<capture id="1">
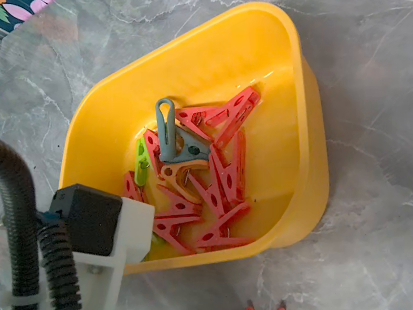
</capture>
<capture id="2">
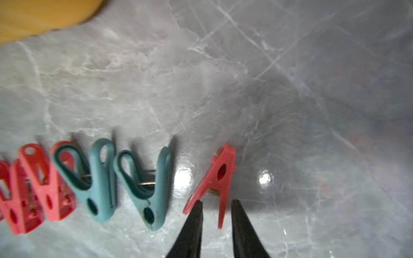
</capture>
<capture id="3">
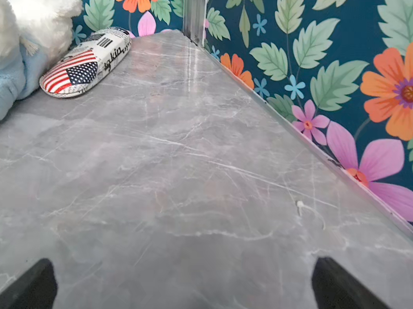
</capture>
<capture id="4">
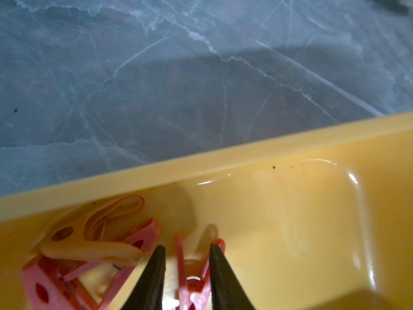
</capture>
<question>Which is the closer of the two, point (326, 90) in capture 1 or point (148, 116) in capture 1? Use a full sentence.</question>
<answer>In the comparison between point (326, 90) in capture 1 and point (148, 116) in capture 1, the closer to the camera is point (326, 90) in capture 1.</answer>
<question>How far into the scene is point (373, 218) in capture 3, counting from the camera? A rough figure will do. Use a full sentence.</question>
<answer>The distance between the camera and point (373, 218) in capture 3 comes out to 261 millimetres.</answer>
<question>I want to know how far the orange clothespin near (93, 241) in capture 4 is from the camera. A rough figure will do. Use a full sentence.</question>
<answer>The distance between the camera and the orange clothespin near (93, 241) in capture 4 comes out to 85 millimetres.</answer>
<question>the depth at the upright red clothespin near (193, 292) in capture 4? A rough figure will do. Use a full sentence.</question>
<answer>The camera sees the upright red clothespin near (193, 292) in capture 4 at a depth of 105 millimetres.</answer>
